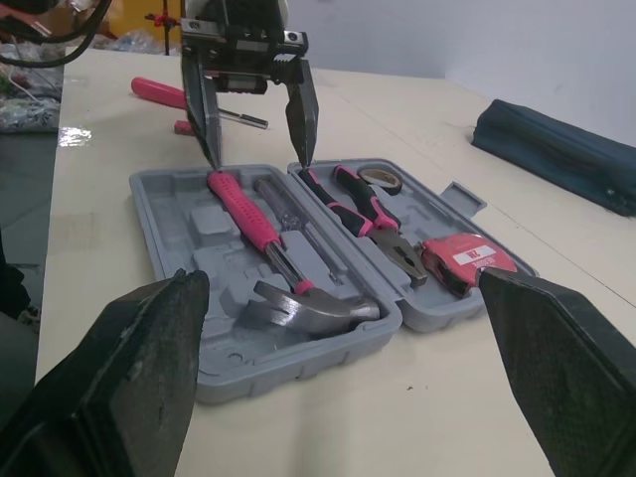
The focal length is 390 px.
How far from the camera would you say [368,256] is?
0.26 meters

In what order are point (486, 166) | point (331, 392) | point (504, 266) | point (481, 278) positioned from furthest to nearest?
point (486, 166), point (504, 266), point (331, 392), point (481, 278)

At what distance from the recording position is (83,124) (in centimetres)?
39.0

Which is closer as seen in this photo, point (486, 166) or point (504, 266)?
point (504, 266)

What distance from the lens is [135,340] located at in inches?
2.41

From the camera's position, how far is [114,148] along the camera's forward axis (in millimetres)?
361

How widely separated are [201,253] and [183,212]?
0.191 feet

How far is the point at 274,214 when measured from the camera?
0.30m

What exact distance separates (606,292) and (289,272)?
0.27m

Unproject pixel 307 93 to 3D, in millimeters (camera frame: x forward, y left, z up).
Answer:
(274, 8, 102)

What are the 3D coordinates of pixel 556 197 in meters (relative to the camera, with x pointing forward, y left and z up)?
(0.478, -0.295, 0.051)

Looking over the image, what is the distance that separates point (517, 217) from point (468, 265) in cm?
17.7

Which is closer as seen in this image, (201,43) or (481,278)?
(481,278)

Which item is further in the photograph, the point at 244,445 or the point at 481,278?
the point at 244,445

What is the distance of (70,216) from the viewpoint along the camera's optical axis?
10.61 inches

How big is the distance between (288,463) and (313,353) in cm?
4.8

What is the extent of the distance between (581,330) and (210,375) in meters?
0.15

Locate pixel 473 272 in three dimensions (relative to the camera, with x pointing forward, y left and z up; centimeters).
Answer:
(26.5, -10.6, -2.3)

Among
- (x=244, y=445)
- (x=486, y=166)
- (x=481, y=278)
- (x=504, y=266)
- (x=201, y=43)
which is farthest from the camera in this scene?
(x=486, y=166)

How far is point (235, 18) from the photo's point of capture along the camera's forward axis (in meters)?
0.23

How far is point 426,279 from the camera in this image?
262 mm

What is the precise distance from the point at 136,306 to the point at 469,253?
10.03 inches

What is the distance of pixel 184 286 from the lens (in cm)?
8.4
